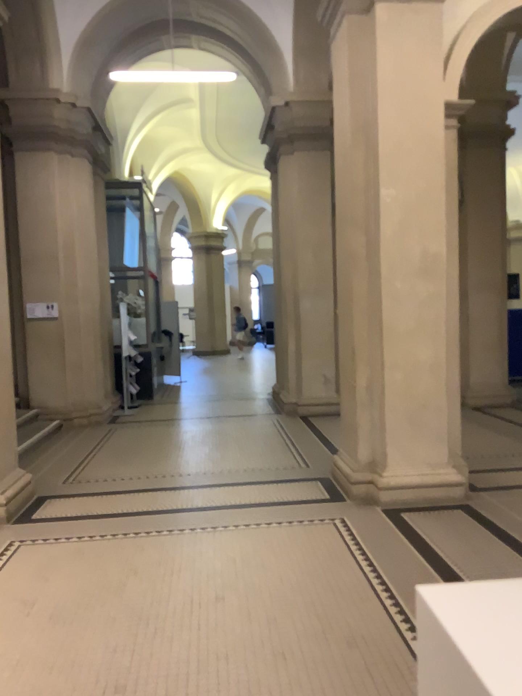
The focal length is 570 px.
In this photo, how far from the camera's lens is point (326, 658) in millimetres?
2580

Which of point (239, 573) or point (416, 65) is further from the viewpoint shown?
point (416, 65)

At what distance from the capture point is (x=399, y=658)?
2564 mm

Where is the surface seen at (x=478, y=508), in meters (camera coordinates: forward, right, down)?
(4.39, 1.68, 1.29)

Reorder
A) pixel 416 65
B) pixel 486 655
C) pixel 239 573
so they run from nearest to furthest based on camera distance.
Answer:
pixel 486 655, pixel 239 573, pixel 416 65

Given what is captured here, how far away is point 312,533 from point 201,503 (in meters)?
1.05

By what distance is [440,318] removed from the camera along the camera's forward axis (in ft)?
15.0

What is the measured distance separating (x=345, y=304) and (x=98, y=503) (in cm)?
262

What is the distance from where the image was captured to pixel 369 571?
3.41 m

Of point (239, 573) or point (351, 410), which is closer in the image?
point (239, 573)

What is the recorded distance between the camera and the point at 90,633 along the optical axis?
2.82m

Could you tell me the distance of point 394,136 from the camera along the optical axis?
176 inches

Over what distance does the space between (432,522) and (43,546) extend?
108 inches

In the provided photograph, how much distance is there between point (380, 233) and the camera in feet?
14.7

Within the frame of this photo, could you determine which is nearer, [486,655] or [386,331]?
[486,655]

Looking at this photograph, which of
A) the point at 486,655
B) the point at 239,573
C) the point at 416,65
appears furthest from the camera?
the point at 416,65

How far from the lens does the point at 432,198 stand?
4.52 m

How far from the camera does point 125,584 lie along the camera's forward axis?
3.33 m

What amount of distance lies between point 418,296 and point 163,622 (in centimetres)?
300

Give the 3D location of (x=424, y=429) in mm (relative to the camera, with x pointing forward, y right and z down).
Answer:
(4605, 1325, 719)

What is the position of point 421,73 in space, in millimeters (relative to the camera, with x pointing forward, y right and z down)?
(4453, 1260, -2082)

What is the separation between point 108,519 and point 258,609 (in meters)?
1.77

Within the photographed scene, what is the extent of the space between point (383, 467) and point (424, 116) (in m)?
2.79
